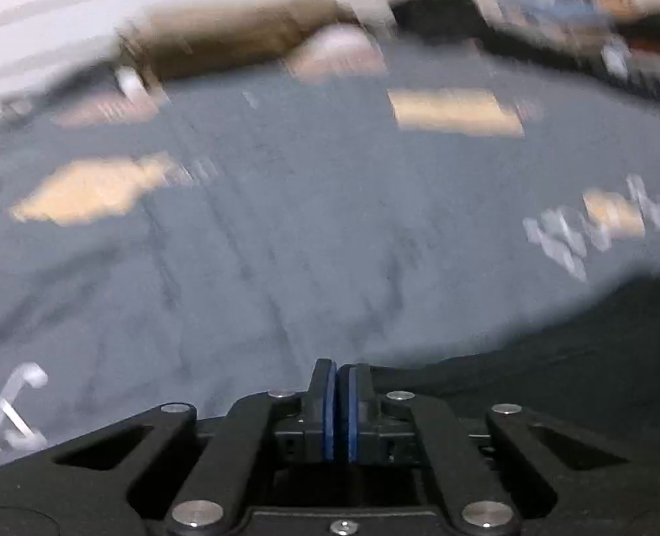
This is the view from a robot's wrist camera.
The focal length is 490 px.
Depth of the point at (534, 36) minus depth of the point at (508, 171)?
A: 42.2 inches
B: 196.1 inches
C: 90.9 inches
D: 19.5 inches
D
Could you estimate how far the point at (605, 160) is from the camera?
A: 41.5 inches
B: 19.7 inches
B
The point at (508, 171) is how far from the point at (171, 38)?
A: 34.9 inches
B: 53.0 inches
A
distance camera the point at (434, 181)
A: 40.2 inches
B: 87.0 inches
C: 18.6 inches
C
